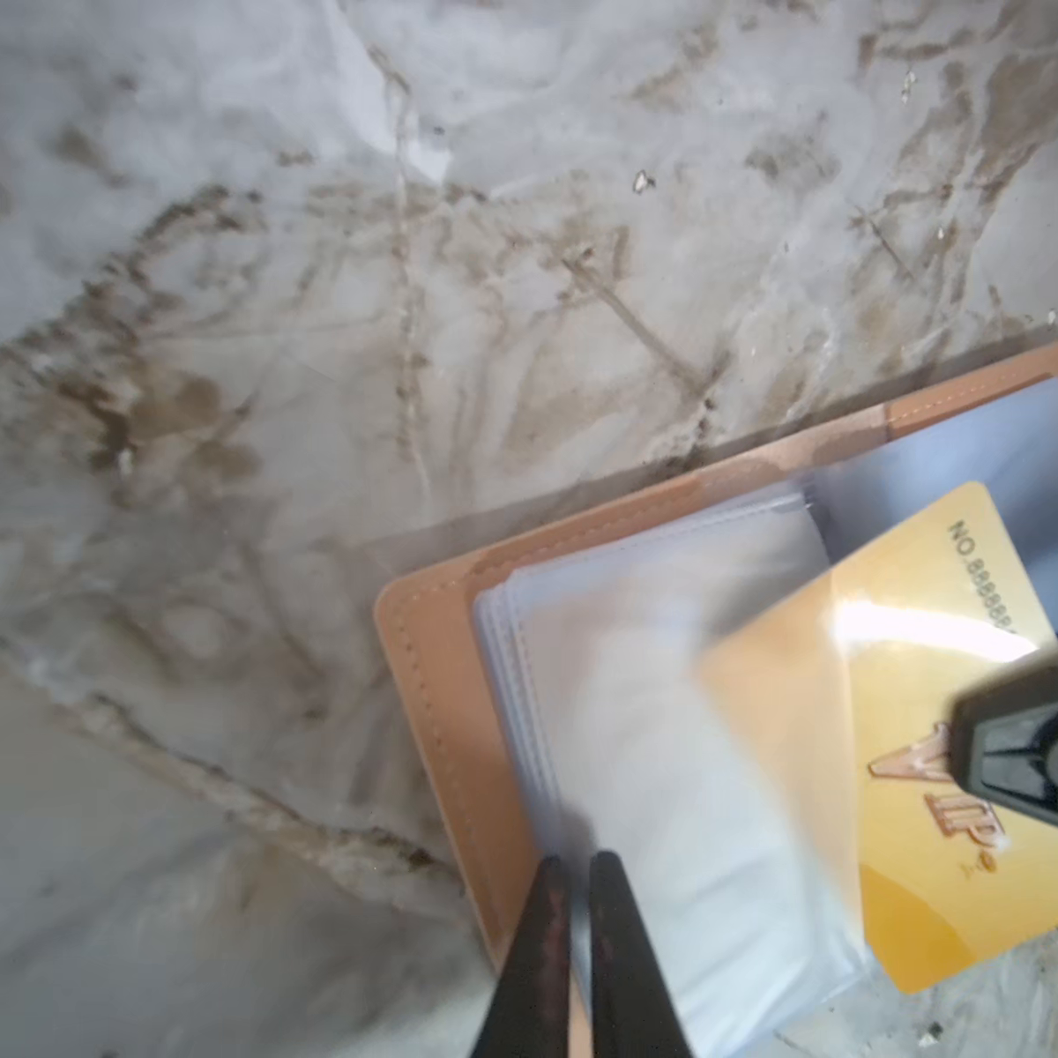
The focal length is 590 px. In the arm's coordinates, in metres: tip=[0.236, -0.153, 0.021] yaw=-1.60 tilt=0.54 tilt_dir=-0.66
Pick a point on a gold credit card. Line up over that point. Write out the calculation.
Gold credit card: at (923, 732)
Spot straight below the gripper: (559, 853)
Error right in the picture ~ 0.060 m
Error up in the picture ~ 0.020 m
Picture right, in the arm's axes = (cos(yaw), sin(yaw)) = (cos(-1.60), sin(-1.60)) = (-0.029, -1.000)
Picture up, in the arm's axes = (-sin(yaw), cos(yaw)) = (1.000, -0.029)
Move = error right * picture right + error up * picture up = 0.060 * (-0.029, -1.000) + 0.020 * (1.000, -0.029) = (0.018, -0.061) m
Target = tip + move = (0.236, -0.153) + (0.018, -0.061) = (0.254, -0.214) m
Length of the move = sqrt(0.018**2 + (-0.061)**2) = 0.064 m
Lined up to begin with (within 0.02 m)? 0.064 >= 0.02, so no
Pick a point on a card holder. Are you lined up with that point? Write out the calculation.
Card holder: at (439, 696)
Spot straight below the gripper: (559, 853)
Error right in the picture ~ -0.021 m
Error up in the picture ~ 0.029 m
Picture right, in the arm's axes = (cos(yaw), sin(yaw)) = (cos(-1.60), sin(-1.60)) = (-0.029, -1.000)
Picture up, in the arm's axes = (-sin(yaw), cos(yaw)) = (1.000, -0.029)
Move = error right * picture right + error up * picture up = -0.021 * (-0.029, -1.000) + 0.029 * (1.000, -0.029) = (0.030, 0.020) m
Target = tip + move = (0.236, -0.153) + (0.030, 0.020) = (0.266, -0.133) m
Length of the move = sqrt(0.030**2 + 0.020**2) = 0.036 m
Lined up (within 0.02 m)? 0.036 >= 0.02, so no
